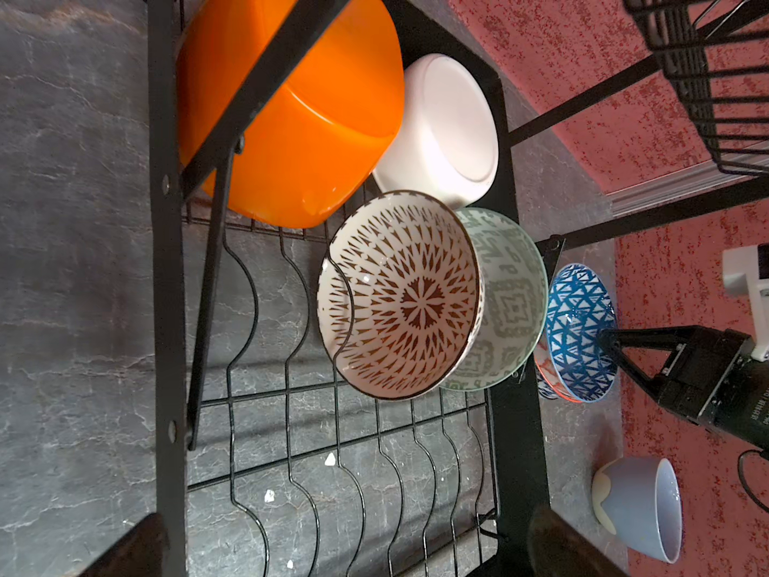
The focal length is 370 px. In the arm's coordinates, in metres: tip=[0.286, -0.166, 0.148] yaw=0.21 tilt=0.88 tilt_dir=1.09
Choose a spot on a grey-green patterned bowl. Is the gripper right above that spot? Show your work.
Grey-green patterned bowl: pixel (507, 298)
Going straight down, the gripper lands at: (190, 458)
Gap right in the image ≈ 0.188 m
Gap up in the image ≈ 0.095 m
Image right, in the arm's axes = (cos(yaw), sin(yaw)) = (cos(0.21), sin(0.21)) = (0.978, 0.208)
Image up, in the arm's axes = (-sin(yaw), cos(yaw)) = (-0.208, 0.978)
Move = gap right × image right + gap up × image up = 0.188 × (0.978, 0.208) + 0.095 × (-0.208, 0.978) = (0.164, 0.132) m
Target = tip + move = (0.286, -0.166) + (0.164, 0.132) = (0.450, -0.034) m
Length of the move = √(0.164² + 0.132²) = 0.211 m
Lined up (within 0.02 m)? 0.211 ≥ 0.02, so no
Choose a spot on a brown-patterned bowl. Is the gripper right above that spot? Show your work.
Brown-patterned bowl: pixel (400, 298)
Going straight down, the gripper lands at: (190, 458)
Gap right in the image ≈ 0.123 m
Gap up in the image ≈ 0.094 m
Image right, in the arm's axes = (cos(yaw), sin(yaw)) = (cos(0.21), sin(0.21)) = (0.978, 0.208)
Image up, in the arm's axes = (-sin(yaw), cos(yaw)) = (-0.208, 0.978)
Move = gap right × image right + gap up × image up = 0.123 × (0.978, 0.208) + 0.094 × (-0.208, 0.978) = (0.101, 0.118) m
Target = tip + move = (0.286, -0.166) + (0.101, 0.118) = (0.387, -0.048) m
Length of the move = √(0.101² + 0.118²) = 0.155 m
Lined up (within 0.02 m)? 0.155 ≥ 0.02, so no
